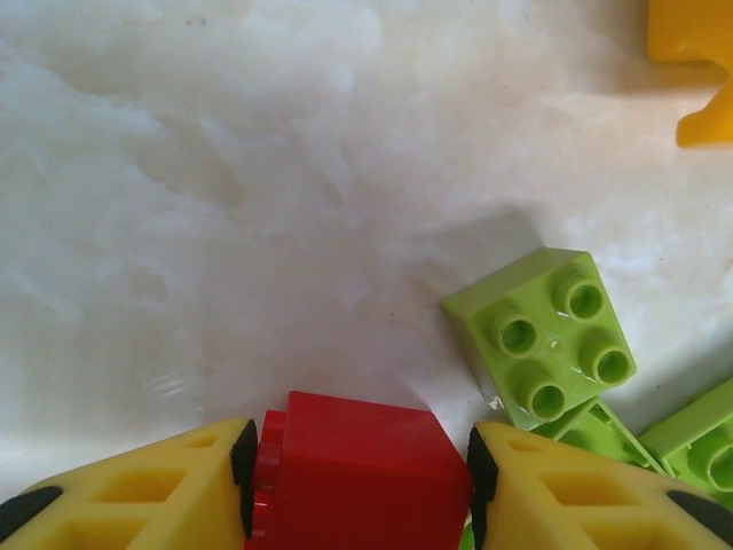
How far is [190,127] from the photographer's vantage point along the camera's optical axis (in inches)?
4.10

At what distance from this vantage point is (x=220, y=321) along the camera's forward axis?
110 millimetres

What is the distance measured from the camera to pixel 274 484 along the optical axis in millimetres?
82

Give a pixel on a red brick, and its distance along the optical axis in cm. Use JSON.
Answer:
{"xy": [355, 441], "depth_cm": 9.1}

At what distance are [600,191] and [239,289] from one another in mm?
95

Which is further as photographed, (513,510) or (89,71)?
(89,71)

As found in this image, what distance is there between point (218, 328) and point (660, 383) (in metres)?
0.120

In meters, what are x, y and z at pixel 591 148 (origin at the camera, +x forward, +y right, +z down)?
(0.114, 0.059, -0.033)

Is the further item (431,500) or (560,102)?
(560,102)

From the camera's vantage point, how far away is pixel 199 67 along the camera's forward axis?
103 millimetres

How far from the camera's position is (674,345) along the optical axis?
0.123 meters

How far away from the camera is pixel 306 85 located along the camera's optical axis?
0.346ft

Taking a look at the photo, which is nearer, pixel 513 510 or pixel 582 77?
pixel 513 510

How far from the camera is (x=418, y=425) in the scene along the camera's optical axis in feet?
0.350

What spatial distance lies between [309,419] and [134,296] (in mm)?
52

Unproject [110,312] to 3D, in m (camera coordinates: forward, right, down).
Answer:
(0.108, -0.060, 0.008)

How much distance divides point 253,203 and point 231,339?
0.034m

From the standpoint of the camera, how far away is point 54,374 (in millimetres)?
108
